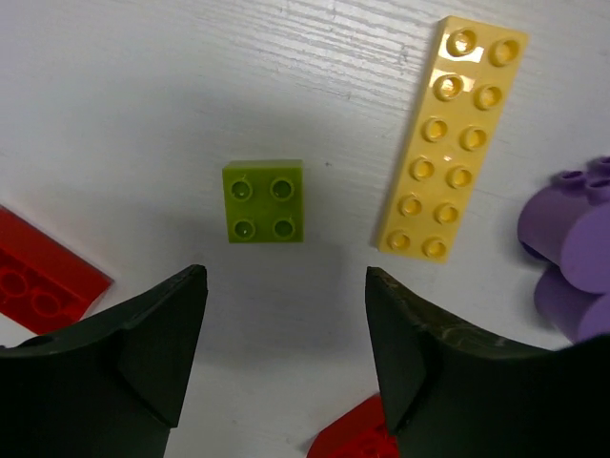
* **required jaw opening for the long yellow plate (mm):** 33
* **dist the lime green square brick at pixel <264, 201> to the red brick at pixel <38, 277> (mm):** 106
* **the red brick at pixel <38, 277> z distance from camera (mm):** 163
